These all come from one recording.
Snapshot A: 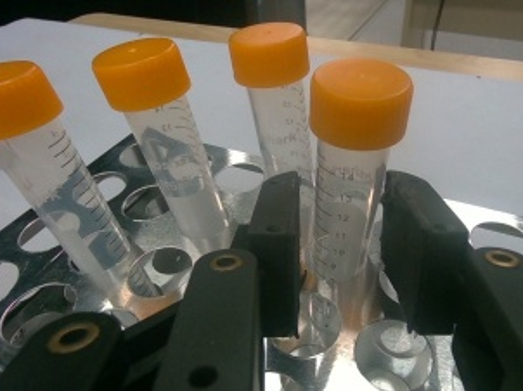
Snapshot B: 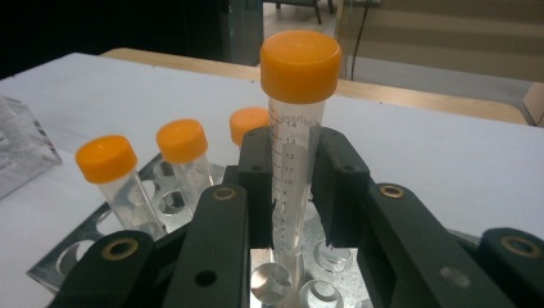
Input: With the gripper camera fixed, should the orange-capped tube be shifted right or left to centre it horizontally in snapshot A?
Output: left
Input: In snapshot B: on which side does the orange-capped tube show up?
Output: left
